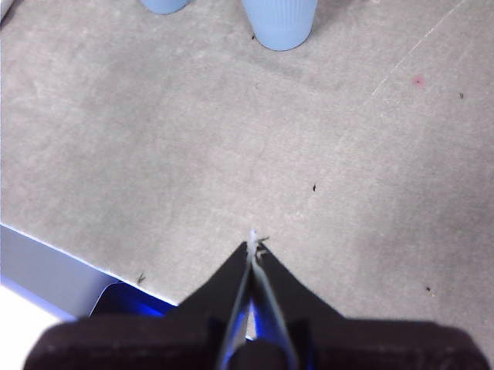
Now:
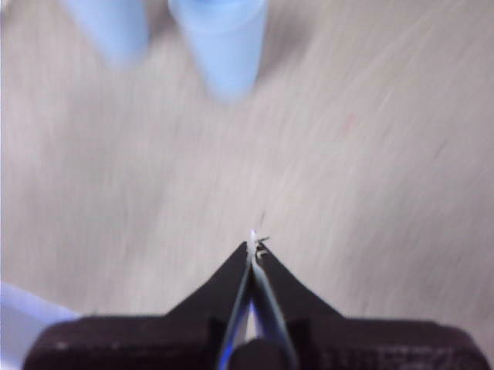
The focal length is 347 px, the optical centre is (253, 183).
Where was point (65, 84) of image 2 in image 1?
[102, 14]
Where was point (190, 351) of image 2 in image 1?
on the gripper
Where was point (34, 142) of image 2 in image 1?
[74, 80]
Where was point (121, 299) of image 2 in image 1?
[168, 249]
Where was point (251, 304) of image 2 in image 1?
on the gripper
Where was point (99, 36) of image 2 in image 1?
out of view
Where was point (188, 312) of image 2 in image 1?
on the gripper
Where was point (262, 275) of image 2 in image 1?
on the gripper
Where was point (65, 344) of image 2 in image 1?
on the gripper
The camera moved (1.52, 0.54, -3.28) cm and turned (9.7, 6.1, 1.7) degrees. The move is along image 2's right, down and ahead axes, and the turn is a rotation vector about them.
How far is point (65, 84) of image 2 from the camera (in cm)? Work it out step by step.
Match in image 1: (102, 14)
Lens distortion: small
Corrected for the turn = (102, 14) rotated by (-9.7, -6.1, -1.7) degrees = (63, 80)
Disparity in y = 80 - 84 = -4 px, too small to triangulate
Estimated depth: about 41.4 cm
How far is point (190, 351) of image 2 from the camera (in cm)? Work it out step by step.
Match in image 1: it moves with the camera, so can't triangulate
Estimated depth: about 5.3 cm
